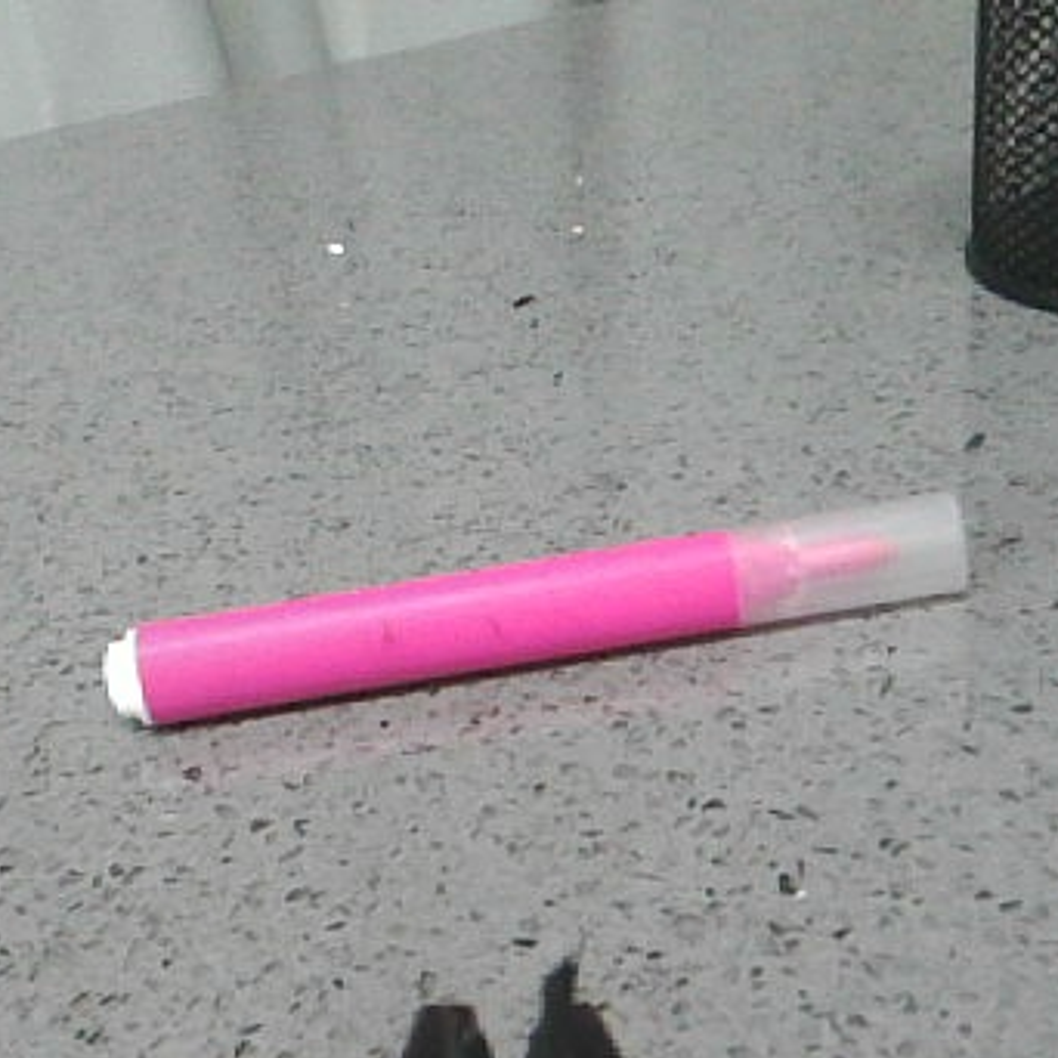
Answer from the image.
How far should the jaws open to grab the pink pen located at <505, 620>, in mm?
About 15 mm
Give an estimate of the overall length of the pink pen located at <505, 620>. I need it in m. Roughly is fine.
About 0.13 m
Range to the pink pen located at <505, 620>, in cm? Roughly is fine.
About 23 cm
